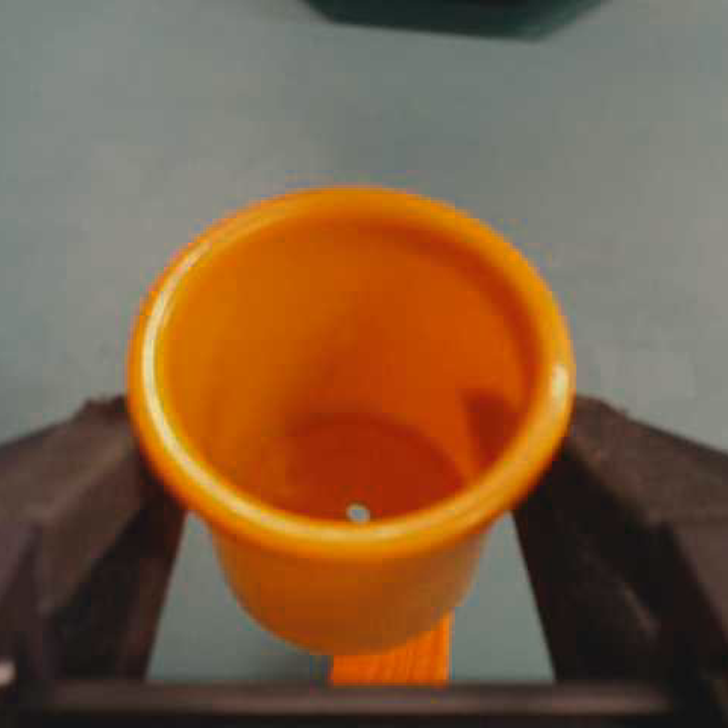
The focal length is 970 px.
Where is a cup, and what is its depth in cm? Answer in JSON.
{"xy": [349, 381], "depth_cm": 15.5}
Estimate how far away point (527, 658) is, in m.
0.223
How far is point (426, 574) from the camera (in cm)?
11.2
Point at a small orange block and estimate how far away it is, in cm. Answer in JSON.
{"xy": [398, 665], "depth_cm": 19.8}
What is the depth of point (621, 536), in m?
0.093
